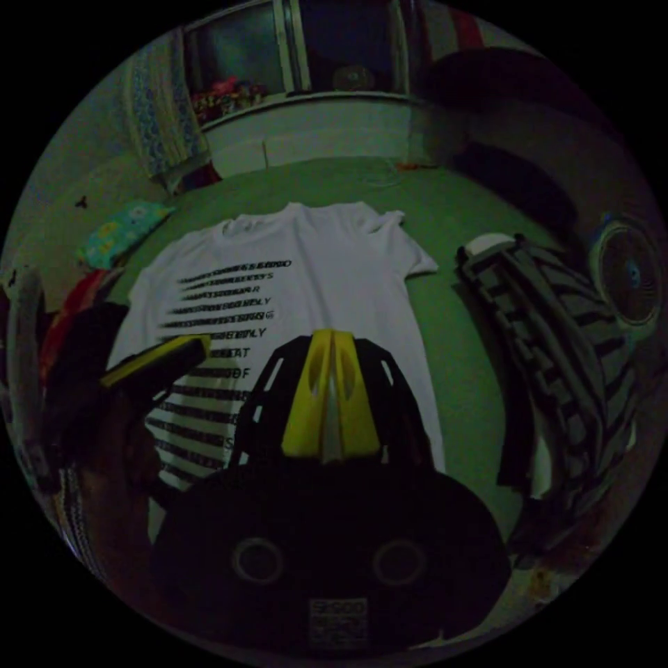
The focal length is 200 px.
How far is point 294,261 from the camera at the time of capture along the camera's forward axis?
37.5cm

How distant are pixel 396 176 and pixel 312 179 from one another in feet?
1.305

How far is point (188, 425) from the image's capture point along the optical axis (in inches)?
9.24

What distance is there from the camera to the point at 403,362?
25.6cm

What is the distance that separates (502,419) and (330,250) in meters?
0.422

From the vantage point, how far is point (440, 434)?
206mm

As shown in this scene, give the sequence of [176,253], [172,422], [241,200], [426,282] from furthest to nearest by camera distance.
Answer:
[241,200] > [176,253] > [426,282] > [172,422]

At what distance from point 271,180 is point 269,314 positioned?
98.4 centimetres

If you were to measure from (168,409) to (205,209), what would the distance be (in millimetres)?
963

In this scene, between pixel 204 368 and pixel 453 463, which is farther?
pixel 204 368

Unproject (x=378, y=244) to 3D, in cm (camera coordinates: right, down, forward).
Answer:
(8.7, -19.7, 37.0)

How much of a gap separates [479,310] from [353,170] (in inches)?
38.62

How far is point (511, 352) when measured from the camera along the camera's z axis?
0.195 metres

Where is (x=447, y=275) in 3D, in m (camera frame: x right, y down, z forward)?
(0.218, -0.126, 0.334)

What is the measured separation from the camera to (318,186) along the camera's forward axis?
0.654m

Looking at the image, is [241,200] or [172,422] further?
[241,200]

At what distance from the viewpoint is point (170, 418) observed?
24.1cm

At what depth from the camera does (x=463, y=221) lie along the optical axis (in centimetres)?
45.7

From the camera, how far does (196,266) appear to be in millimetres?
421

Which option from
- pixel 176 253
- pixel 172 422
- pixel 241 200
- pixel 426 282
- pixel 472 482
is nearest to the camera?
pixel 472 482

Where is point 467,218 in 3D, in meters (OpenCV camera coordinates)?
(0.418, -0.386, 0.470)

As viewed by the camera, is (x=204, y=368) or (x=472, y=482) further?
(x=204, y=368)

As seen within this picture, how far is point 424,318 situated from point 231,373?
0.311 meters
